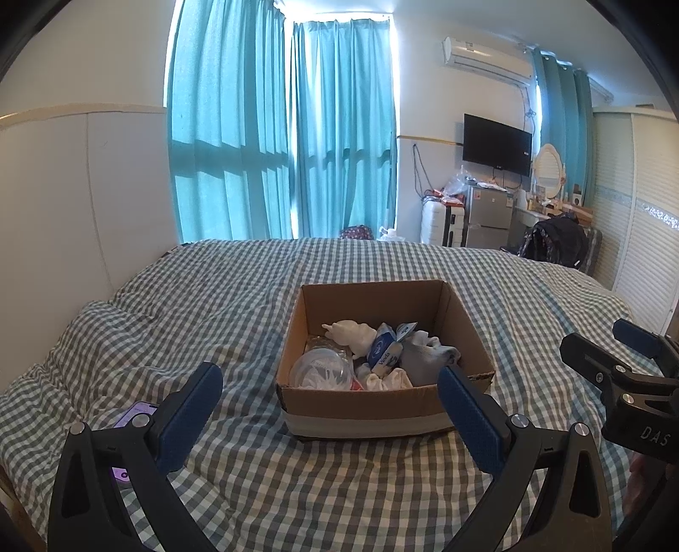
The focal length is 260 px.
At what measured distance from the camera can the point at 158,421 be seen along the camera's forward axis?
2.40 inches

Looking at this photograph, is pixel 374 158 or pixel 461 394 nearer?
pixel 461 394

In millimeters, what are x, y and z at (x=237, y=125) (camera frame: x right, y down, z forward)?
(-490, -882, 1128)

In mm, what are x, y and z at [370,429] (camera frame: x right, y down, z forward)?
(43, 144, 243)

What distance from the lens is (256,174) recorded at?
140.9cm

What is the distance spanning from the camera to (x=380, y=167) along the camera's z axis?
7.001 feet

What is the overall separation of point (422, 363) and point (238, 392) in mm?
235

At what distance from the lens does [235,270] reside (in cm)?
62.0

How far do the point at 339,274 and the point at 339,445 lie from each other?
15.38 inches

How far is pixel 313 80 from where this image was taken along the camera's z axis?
1.786 meters

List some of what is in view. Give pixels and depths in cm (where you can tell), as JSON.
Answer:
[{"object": "white toy", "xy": [352, 334], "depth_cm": 36.6}, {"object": "purple phone", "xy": [147, 408]}, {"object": "blue tissue pack", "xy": [381, 350], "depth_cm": 33.1}, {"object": "open cardboard box", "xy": [467, 326], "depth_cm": 28.6}, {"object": "clear plastic cup", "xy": [322, 369]}]

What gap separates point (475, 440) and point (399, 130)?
7.737 feet

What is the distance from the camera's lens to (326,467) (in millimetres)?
235

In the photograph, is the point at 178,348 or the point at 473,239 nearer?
the point at 178,348

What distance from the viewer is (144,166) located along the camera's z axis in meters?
0.561

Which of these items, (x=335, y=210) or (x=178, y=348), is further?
(x=335, y=210)

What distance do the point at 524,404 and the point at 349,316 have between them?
0.295 m

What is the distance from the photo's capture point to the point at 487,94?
1.481 meters
